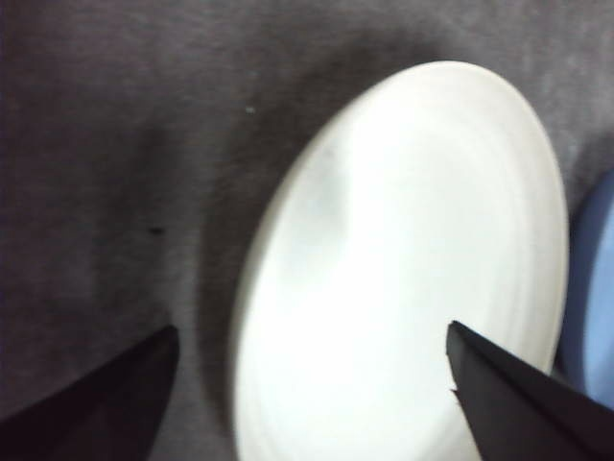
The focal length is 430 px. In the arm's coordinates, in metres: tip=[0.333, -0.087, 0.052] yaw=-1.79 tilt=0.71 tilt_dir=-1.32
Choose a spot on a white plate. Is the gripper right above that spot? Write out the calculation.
White plate: pixel (416, 218)
Going straight down, the gripper lands at: (262, 314)
Offset right in the image ≈ 0.082 m
Offset up in the image ≈ 0.031 m
Image right, in the arm's axes = (cos(yaw), sin(yaw)) = (cos(-1.79), sin(-1.79)) = (-0.217, -0.976)
Image up, in the arm's axes = (-sin(yaw), cos(yaw)) = (0.976, -0.217)
Move = offset right × image right + offset up × image up = 0.082 × (-0.217, -0.976) + 0.031 × (0.976, -0.217) = (0.012, -0.087) m
Target = tip + move = (0.333, -0.087) + (0.012, -0.087) = (0.345, -0.174) m
Length of the move = √(0.012² + (-0.087)²) = 0.088 m
Lined up (within 0.02 m)? 0.088 ≥ 0.02, so no
